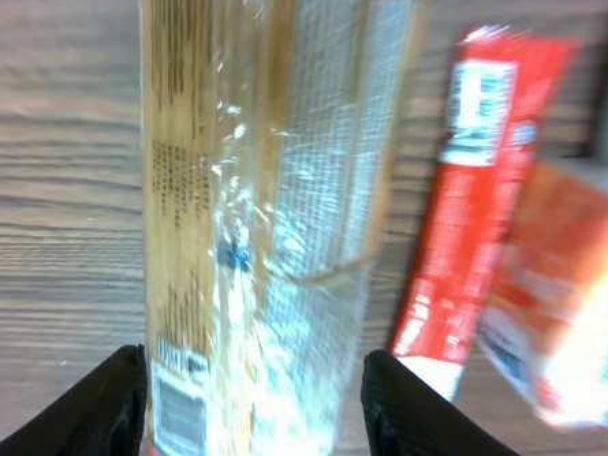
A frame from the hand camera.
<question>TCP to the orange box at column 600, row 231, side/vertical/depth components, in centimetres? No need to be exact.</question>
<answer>9 right, then 2 up, then 3 forward</answer>
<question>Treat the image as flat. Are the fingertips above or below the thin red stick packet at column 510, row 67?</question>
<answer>below</answer>
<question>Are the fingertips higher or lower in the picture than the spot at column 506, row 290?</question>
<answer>lower</answer>
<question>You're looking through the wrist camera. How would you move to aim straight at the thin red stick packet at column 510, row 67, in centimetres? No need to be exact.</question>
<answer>8 right, then 5 up</answer>
